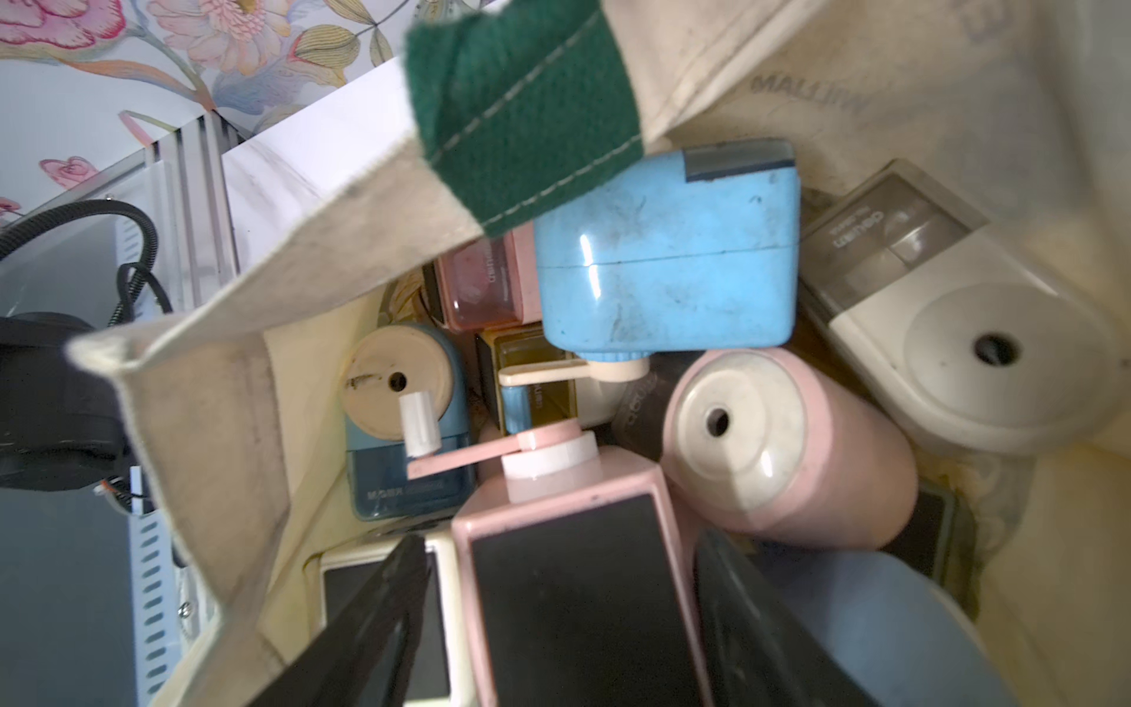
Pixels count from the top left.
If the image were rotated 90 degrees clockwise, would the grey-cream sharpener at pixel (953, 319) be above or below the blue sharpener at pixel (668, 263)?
Below
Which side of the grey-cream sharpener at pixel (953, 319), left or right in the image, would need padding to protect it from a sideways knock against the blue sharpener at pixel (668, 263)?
Left
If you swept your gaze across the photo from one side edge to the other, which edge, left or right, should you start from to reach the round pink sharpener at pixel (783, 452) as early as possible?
Right
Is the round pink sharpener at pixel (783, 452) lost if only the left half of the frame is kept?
Yes
